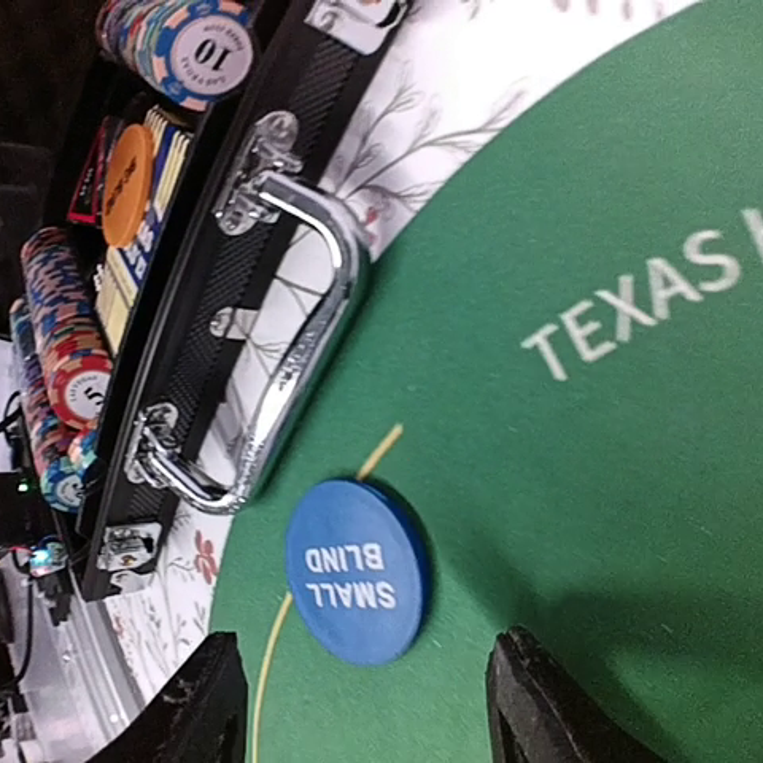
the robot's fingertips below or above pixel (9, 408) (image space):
below
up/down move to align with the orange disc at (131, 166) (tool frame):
8.3 cm up
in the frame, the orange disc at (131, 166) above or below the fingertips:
above
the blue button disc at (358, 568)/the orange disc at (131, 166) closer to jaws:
blue button disc
